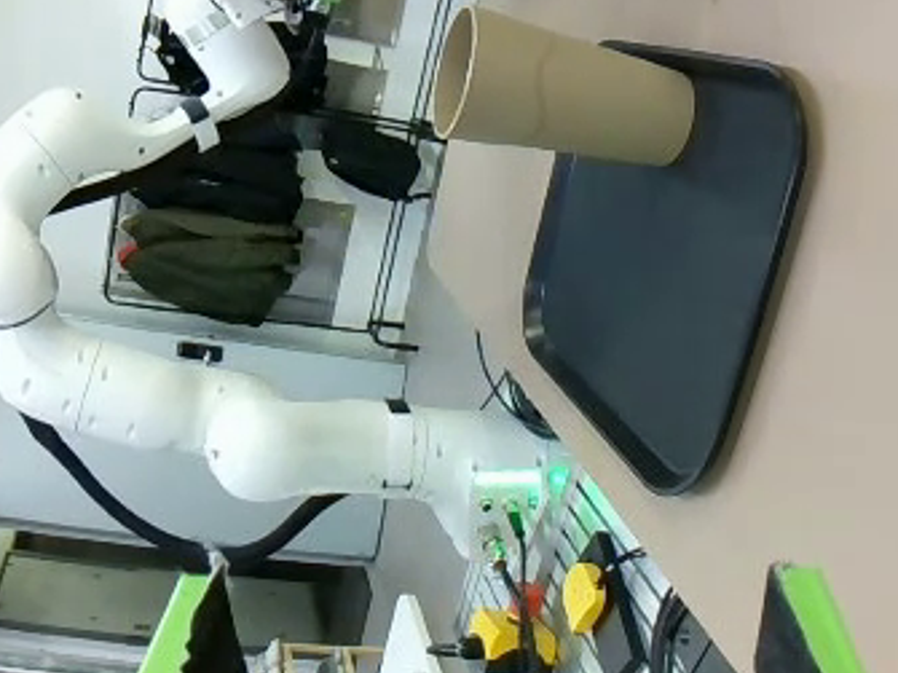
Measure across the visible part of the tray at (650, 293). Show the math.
Actual size ≈ 26.3 cm
Opposite edges: (611, 441), (710, 57)
Size in pixels = sqrt((710 - 611)^2 + (441 - 57)^2) = 397 px
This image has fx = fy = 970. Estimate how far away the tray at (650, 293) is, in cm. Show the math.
Distance from the camera = focal length * actual size / size in pixels = 970 * 26.3 / 397 = 64.3 cm
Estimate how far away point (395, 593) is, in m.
4.324
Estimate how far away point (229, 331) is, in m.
4.391
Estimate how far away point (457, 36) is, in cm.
62.1
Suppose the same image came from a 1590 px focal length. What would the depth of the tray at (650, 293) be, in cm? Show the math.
Distance from the camera = focal length * actual size / size in pixels = 1590 * 26.3 / 397 = 105.3 cm
